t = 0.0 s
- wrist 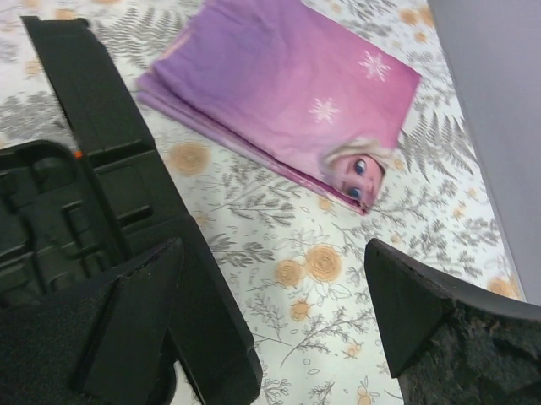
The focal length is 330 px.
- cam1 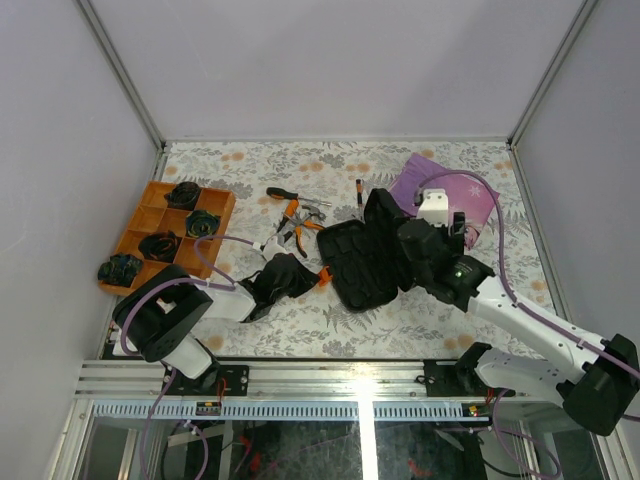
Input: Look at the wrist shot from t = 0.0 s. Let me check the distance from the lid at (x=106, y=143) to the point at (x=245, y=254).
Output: Around 207 mm.
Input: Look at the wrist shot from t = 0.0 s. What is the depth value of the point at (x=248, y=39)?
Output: Around 385 mm.
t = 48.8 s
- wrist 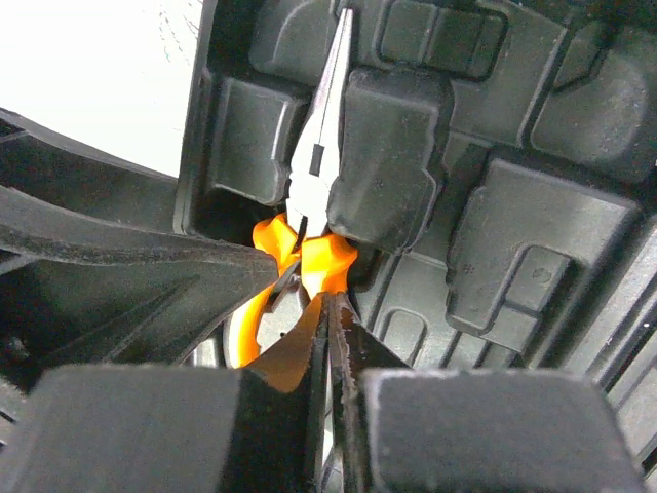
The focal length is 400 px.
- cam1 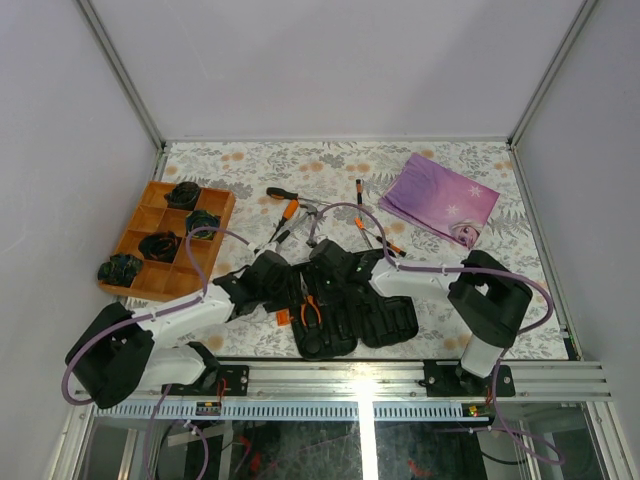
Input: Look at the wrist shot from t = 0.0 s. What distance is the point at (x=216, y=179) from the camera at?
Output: Roughly 353 mm.
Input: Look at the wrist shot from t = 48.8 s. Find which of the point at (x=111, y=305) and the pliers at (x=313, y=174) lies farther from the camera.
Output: Looks like the pliers at (x=313, y=174).
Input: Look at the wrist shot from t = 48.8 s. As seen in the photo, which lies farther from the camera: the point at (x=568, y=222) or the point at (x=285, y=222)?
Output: The point at (x=285, y=222) is deeper.
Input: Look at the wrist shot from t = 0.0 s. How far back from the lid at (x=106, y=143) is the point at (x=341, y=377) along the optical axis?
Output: The point at (x=341, y=377) is 171 mm farther back.
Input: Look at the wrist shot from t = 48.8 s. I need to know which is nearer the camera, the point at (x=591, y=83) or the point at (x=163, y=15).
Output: The point at (x=591, y=83) sits closer.
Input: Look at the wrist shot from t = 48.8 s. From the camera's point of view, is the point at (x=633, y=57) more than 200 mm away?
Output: no
